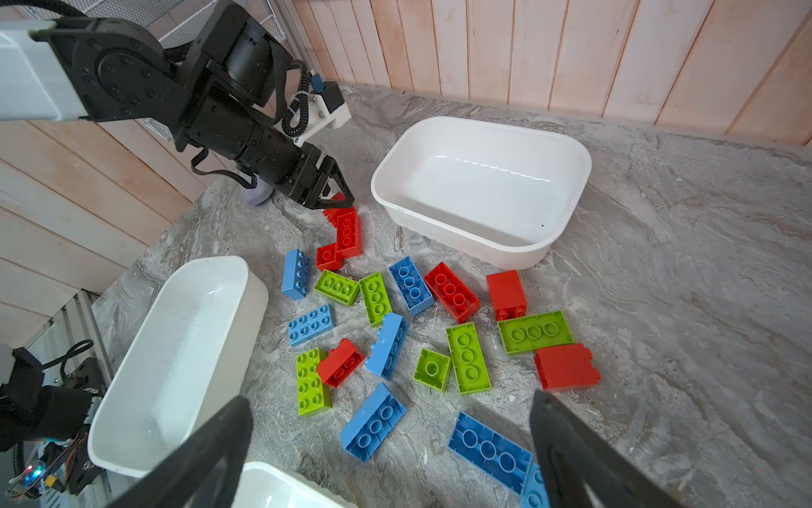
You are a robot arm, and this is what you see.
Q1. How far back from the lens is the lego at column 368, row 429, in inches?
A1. The depth is 11.1 in.

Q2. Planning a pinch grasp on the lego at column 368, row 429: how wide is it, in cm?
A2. Looks like 4.1 cm.

